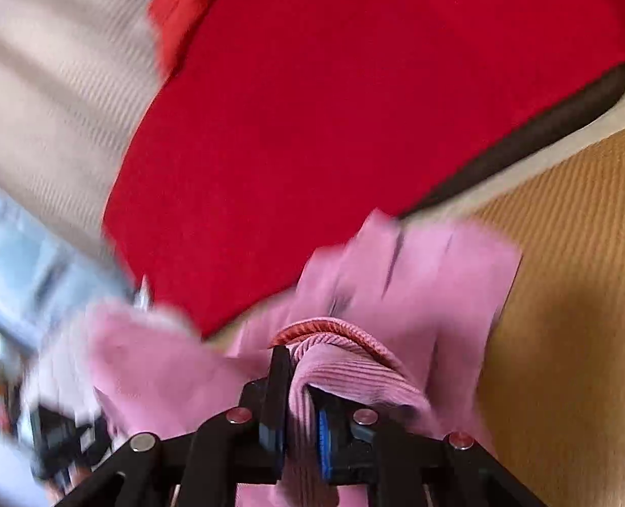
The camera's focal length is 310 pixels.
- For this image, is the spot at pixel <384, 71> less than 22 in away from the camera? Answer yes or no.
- yes
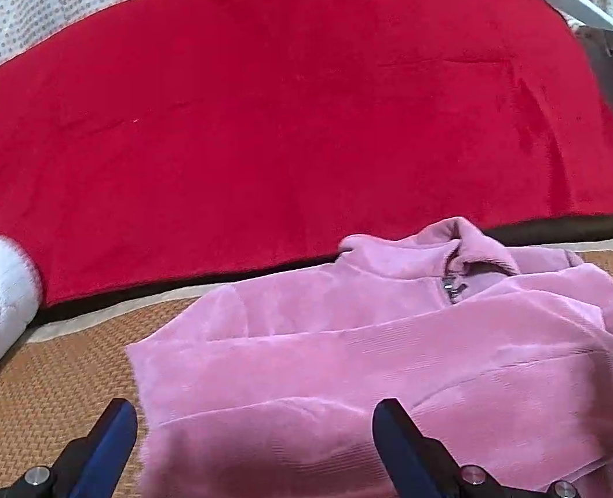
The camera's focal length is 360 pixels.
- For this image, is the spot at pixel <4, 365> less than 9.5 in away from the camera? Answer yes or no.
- no
